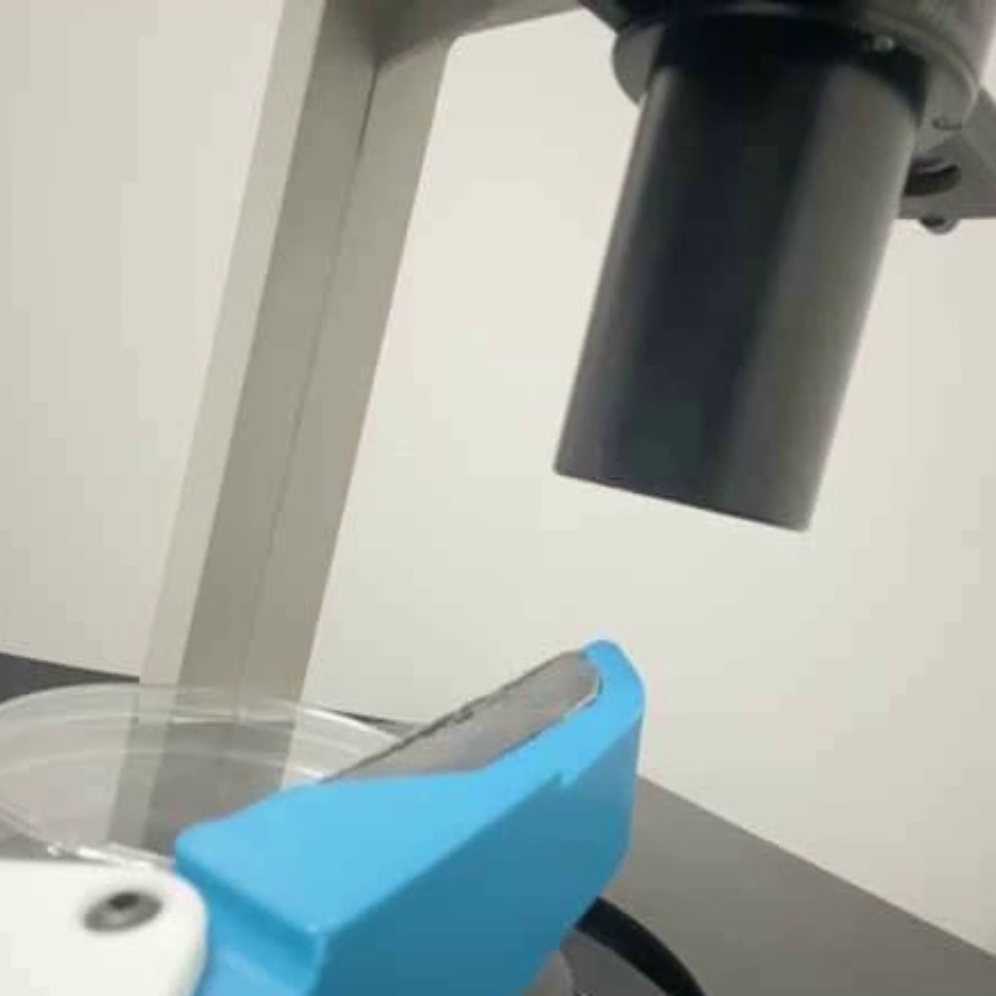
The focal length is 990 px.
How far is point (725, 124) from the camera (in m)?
0.147
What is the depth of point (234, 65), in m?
0.764
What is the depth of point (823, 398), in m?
0.153
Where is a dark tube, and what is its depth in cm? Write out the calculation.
Pixel: (777, 124)
Endpoints: (616, 230), (869, 292)
Size in pixels = √((869 − 616)² + (292 − 230)²) = 260 px
Physical size ≈ 4.0 cm
Depth = focal length × physical size ÷ size in pixels = 990 × 4.0 ÷ 260 = 15.2 cm
